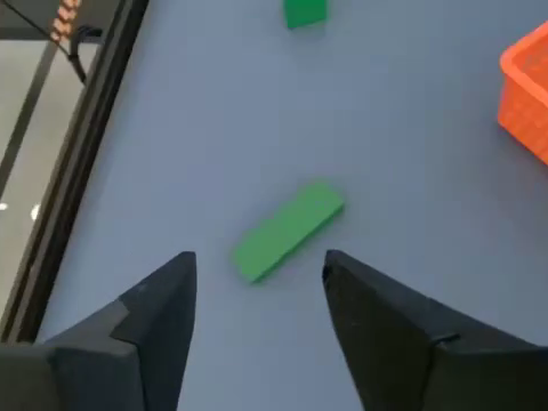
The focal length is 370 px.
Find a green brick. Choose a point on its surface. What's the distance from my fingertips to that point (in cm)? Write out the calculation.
Where the fingertips would meet: at (261, 273), depth ~ 11.0 cm
Green brick: at (289, 232), depth ~ 22.3 cm
Ahead = object depth - fingertip depth = 22.3 - 11.0 = 11.3 cm
Right of the fingertips ~ 2.8 cm
Down from the fingertips ~ -0.5 cm
Distance = sqrt(ahead**2 + right**2 + down**2) = sqrt(11.3**2 + 2.8**2 + (-0.5)**2) = 11.7 cm
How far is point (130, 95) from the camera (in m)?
0.305
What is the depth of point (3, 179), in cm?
146.3
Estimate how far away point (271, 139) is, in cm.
25.7
